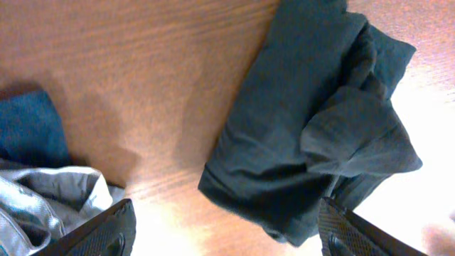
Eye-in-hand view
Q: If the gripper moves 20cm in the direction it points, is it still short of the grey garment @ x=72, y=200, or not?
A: nope
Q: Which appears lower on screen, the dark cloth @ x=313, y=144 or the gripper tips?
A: the gripper tips
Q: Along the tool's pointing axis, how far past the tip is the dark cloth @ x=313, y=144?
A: 8.7cm
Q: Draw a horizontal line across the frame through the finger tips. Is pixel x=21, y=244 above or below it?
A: below
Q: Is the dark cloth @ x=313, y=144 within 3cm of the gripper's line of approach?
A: nope
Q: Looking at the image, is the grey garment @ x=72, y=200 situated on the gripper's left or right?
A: left
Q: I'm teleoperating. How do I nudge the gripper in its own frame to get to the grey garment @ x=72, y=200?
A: left by 16.5cm, down by 10.3cm, forward by 11.3cm
